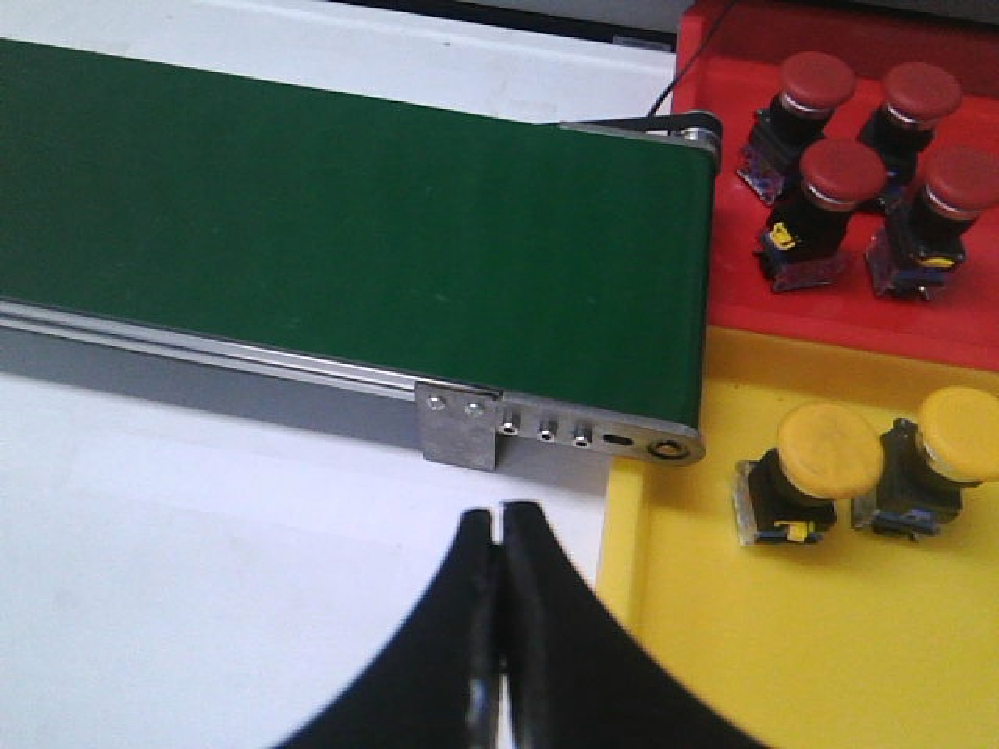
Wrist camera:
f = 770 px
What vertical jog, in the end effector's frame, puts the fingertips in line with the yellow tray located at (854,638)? The gripper's vertical error to the yellow tray located at (854,638), expressed in its own frame, is 14.9 centimeters down.
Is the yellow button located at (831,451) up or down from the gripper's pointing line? For pointing at the yellow button located at (831,451), the required vertical shift in the gripper's frame is down.
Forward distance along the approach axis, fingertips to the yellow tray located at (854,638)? Approx. 16.0 centimeters.
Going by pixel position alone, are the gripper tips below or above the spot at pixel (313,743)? In the picture, the gripper tips are above the spot at pixel (313,743).
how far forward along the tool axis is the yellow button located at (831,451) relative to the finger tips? Around 15.0 centimeters forward.
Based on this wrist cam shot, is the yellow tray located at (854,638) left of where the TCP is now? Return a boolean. False
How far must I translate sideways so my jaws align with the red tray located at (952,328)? Roughly 23.1 centimeters to the right for the red tray located at (952,328).
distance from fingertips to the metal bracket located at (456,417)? Something like 19.8 centimeters.
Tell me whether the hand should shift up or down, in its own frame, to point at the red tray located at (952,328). In the tool frame, the vertical direction toward the red tray located at (952,328) is down.
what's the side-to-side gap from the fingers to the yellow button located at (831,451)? Just about 11.6 centimeters to the right.
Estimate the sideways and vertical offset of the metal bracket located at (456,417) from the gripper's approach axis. The alignment correction needed for the metal bracket located at (456,417) in the gripper's frame is 2.0 centimeters to the left and 6.3 centimeters down.
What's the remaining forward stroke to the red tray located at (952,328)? 28.3 centimeters or so.
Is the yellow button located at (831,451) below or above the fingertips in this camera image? In the camera image, the yellow button located at (831,451) is above the fingertips.
